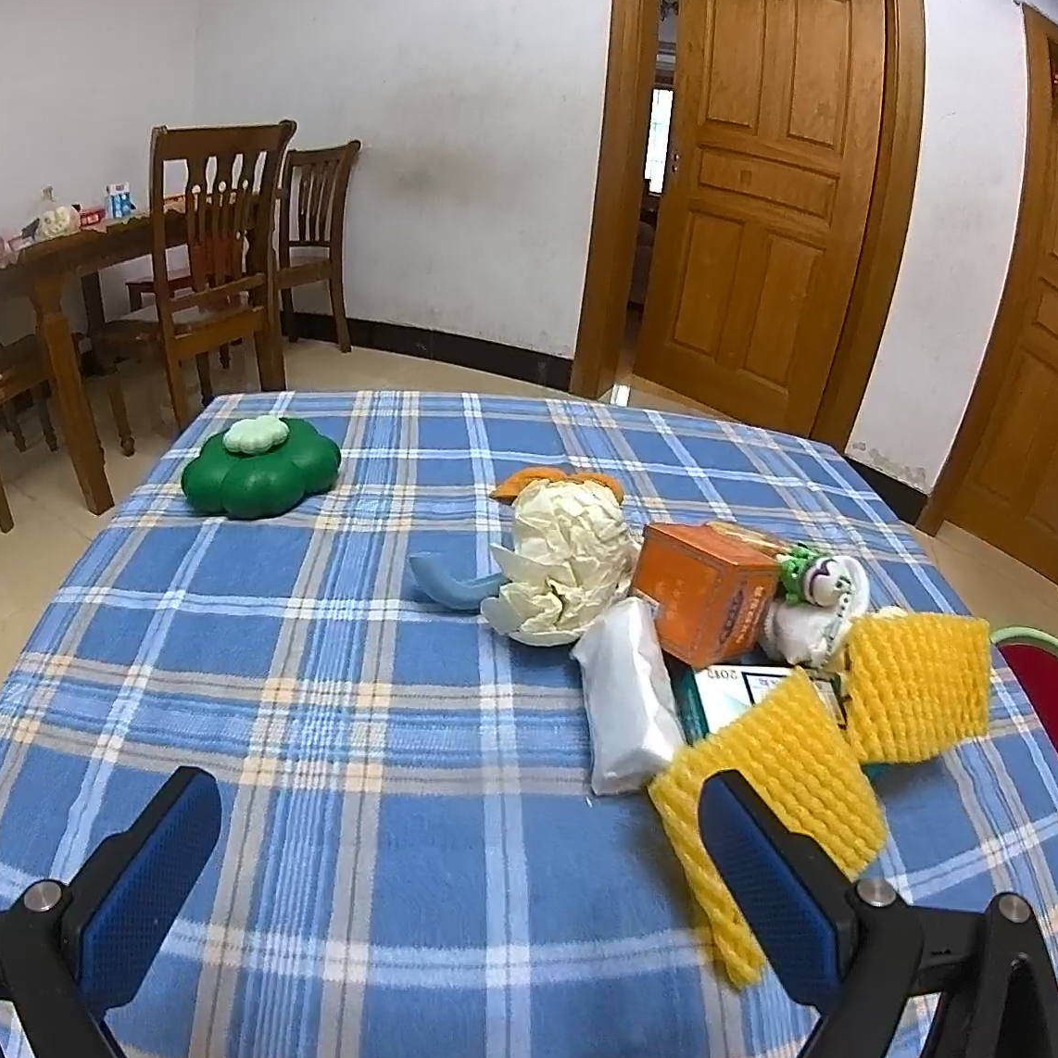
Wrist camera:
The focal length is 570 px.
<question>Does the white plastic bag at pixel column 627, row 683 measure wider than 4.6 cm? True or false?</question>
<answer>false</answer>
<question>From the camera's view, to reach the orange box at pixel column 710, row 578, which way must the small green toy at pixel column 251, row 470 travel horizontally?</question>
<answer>right</answer>
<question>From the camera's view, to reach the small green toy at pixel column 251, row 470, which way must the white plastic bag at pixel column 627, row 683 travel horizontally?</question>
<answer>left</answer>
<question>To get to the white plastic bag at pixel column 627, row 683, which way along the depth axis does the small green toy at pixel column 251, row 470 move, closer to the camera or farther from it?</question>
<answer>closer</answer>
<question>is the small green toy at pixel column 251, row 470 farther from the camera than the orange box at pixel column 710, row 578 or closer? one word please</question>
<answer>farther</answer>
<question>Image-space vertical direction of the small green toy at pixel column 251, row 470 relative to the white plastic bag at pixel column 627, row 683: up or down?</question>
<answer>up</answer>
